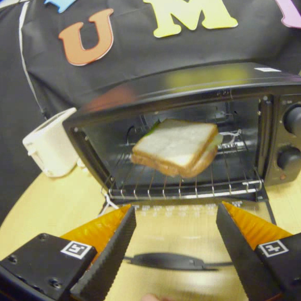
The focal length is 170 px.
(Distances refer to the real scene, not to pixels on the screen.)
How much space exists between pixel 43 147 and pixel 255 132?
0.469 meters

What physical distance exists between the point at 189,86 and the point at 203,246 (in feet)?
0.753

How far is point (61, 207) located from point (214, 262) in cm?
34.3

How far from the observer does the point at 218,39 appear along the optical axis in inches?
18.03

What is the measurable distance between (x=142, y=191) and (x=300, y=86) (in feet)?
0.853

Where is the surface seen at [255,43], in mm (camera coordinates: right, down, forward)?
(372, -462, 416)

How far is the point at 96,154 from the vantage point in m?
0.253

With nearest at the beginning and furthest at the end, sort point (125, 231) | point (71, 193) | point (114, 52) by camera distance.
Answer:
1. point (125, 231)
2. point (71, 193)
3. point (114, 52)

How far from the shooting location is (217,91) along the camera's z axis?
5.46 inches

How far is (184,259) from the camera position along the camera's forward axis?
0.176 metres

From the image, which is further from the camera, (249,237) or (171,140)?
(171,140)

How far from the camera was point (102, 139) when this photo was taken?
269 millimetres

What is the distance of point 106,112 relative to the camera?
187mm

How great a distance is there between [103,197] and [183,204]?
0.171 meters

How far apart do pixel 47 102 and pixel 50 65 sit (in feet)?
0.780

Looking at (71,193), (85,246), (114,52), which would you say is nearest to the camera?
(85,246)

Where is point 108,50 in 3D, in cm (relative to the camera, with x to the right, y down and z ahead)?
(-19.6, -47.9, 59.0)

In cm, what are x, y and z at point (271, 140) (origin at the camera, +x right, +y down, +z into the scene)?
(13.4, -1.2, 15.5)

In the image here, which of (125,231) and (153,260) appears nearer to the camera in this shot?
(125,231)

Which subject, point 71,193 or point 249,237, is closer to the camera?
point 249,237

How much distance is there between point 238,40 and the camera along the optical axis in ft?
1.429

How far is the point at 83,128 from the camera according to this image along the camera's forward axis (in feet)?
0.732

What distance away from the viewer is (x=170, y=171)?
21.3cm
